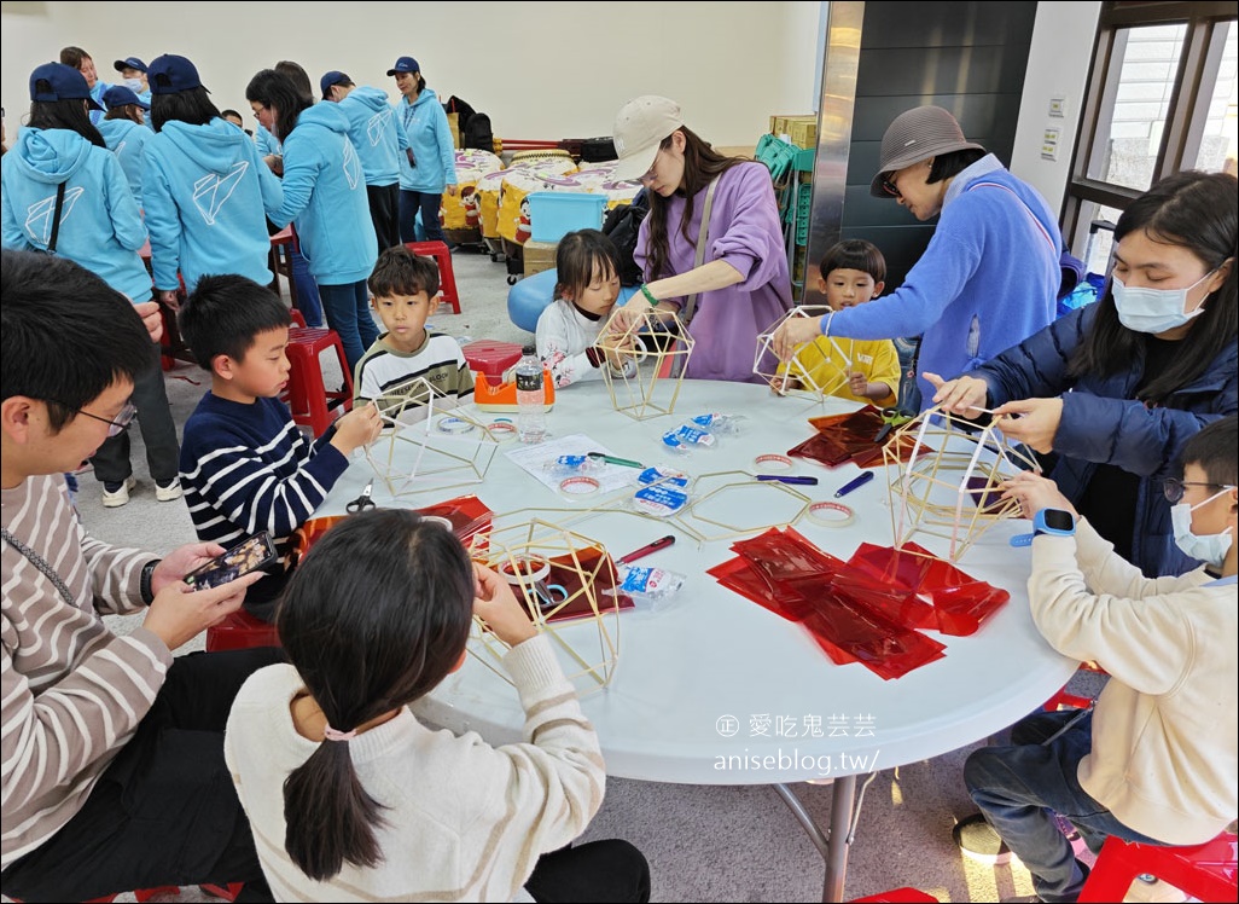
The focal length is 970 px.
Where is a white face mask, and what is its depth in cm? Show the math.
Pixel: (1153, 306)
Edges: (1115, 306), (1202, 305)
Span in the image = sqrt((1202 - 1115)^2 + (306 - 305)^2) = 87 px
Real span: about 15.1 cm
Depth = focal length * real span / span in the image = 970 * 15.1 / 87 = 168.4 cm
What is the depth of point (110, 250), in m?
3.10
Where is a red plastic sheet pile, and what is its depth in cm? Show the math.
Pixel: (860, 597)
Edges: (714, 567), (984, 619)
Span in the image = sqrt((984 - 714)^2 + (619 - 567)^2) = 275 px
Real span: about 43.5 cm
Depth = focal length * real span / span in the image = 970 * 43.5 / 275 = 153.4 cm
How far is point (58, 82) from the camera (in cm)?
291.4
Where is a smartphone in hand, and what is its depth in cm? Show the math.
Pixel: (234, 562)
Edges: (188, 584), (274, 543)
Span in the image = sqrt((274 - 188)^2 + (584 - 543)^2) = 95 px
Real span: about 15.4 cm
Depth = focal length * real span / span in the image = 970 * 15.4 / 95 = 157.2 cm
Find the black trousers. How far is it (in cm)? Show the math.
Pixel: (150, 429)
Edges: (128, 479), (157, 345)
Span in the image = sqrt((157 - 128)^2 + (479 - 345)^2) = 137 px
Real span: about 45.6 cm
Depth = focal length * real span / span in the image = 970 * 45.6 / 137 = 322.9 cm
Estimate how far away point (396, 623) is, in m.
1.12
